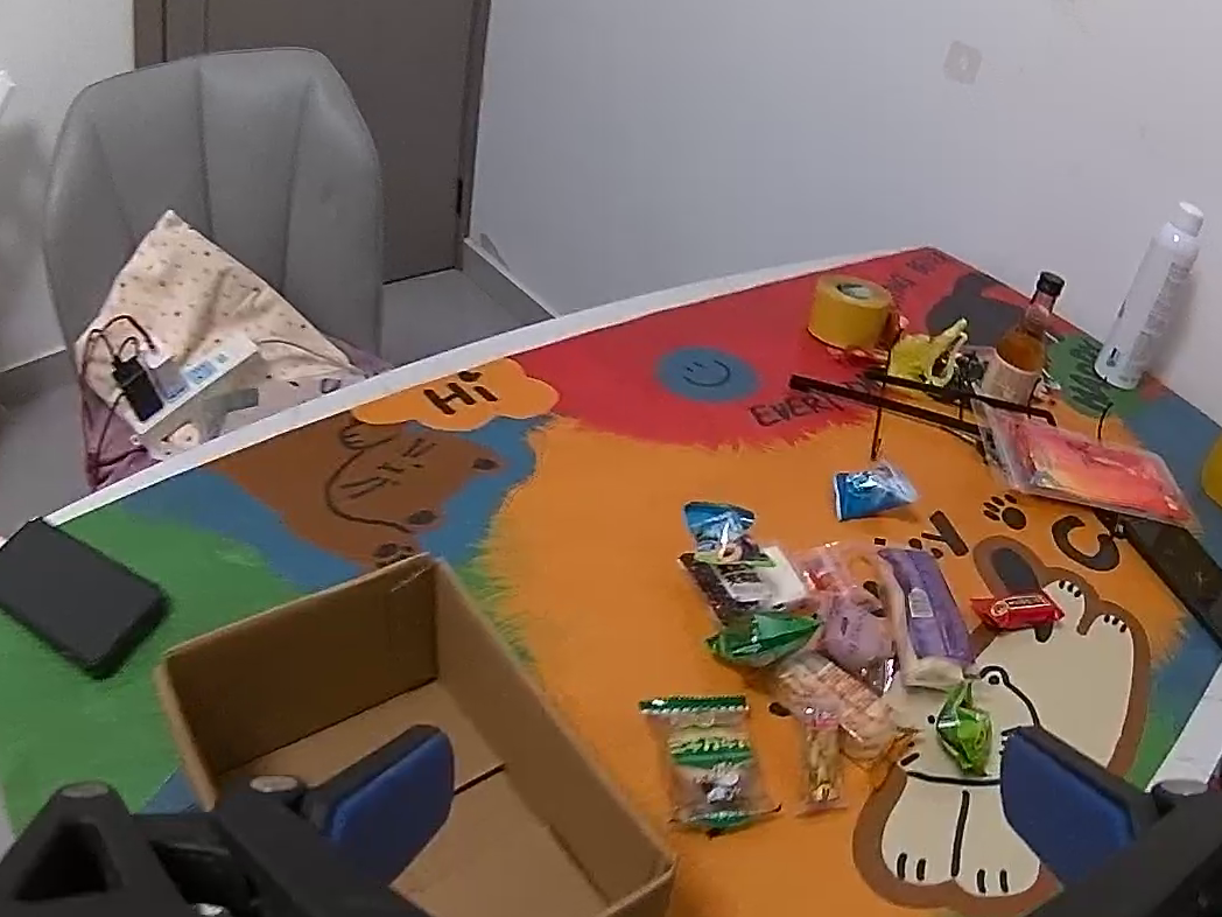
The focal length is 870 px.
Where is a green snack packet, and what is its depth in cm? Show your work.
Position in the image: (709, 761)
Edges: (668, 771), (754, 747)
Apparent size = sqrt((754 - 668)^2 + (771 - 747)^2) = 89 px
Actual size ≈ 5.0 cm
Depth = focal length * actual size / apparent size = 870 * 5.0 / 89 = 48.9 cm
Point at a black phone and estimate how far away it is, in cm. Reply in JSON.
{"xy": [70, 597], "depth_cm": 44.3}
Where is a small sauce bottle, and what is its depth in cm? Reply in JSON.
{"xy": [1024, 344], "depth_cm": 80.8}
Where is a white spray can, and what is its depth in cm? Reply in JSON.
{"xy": [1152, 298], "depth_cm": 88.0}
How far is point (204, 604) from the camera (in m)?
0.484
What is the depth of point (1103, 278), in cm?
103.6
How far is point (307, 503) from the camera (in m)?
0.568
